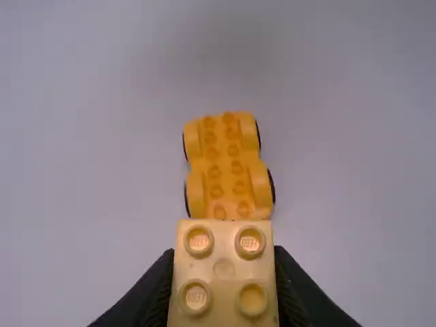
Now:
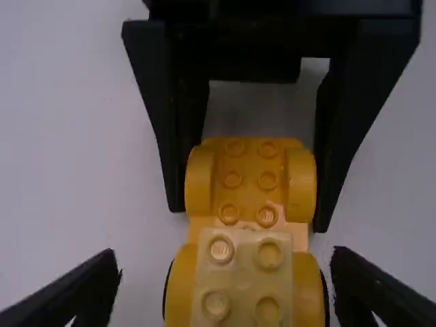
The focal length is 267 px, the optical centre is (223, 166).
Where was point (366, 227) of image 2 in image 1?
[303, 158]
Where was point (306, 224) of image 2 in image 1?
moved
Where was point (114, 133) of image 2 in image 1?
[136, 132]
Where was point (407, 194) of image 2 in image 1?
[325, 137]
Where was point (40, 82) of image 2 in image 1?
[76, 110]
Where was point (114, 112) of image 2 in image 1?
[134, 121]
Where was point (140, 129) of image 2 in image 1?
[153, 127]
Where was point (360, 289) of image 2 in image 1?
on the gripper
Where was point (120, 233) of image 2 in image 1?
[153, 188]
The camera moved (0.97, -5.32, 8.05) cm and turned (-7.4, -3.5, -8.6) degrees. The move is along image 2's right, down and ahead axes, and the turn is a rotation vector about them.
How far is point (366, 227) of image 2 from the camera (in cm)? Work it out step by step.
Same point in image 1: (303, 158)
Lens distortion: small
With the camera's turn undone = (303, 158) rotated by (7.4, 3.5, 8.6) degrees = (325, 137)
Parallax in y = 137 - 227 = -90 px
Pixels from centre = 137 - 166 = -29 px
Depth = (focal length * move down - pixels from centre * move ahead) / parallax = (267 * (-5.32) - (-29) * 8.05) / (-90) = (-1420.44 - (-233.45)) / (-90) = -1186.99 / (-90) = 13.2 cm
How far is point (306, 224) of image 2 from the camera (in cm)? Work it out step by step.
Same point in image 1: it moved, so can't triangulate
Depth: about 10.9 cm
